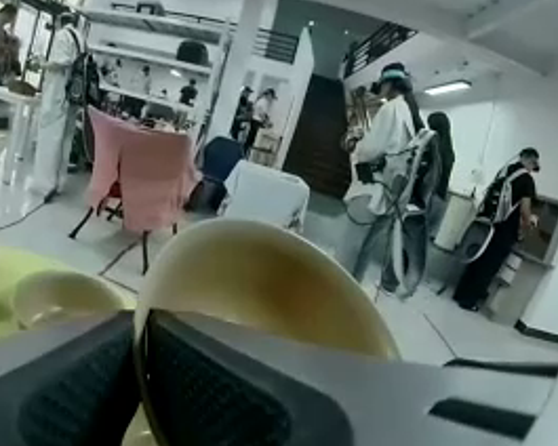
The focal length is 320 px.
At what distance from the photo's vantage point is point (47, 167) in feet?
6.29

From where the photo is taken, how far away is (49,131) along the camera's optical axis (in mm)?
1834

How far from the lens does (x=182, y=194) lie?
178.4 centimetres

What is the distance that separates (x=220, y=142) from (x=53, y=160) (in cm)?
180.1

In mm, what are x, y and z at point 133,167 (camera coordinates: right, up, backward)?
(-720, 273, -1491)

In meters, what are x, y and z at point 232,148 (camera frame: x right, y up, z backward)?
(-0.458, 0.780, -3.336)

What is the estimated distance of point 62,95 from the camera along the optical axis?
5.826 ft

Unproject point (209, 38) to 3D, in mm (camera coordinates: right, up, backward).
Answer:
(-630, 1991, -3087)

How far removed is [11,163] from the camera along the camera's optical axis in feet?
6.29

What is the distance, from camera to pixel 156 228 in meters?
1.69

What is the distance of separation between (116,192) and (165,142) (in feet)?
1.37

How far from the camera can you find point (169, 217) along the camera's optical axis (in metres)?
1.77

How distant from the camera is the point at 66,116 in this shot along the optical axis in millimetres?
1844

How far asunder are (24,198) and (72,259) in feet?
2.83

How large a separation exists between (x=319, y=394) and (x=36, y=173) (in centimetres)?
259.0

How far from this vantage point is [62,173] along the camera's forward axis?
2.08 meters
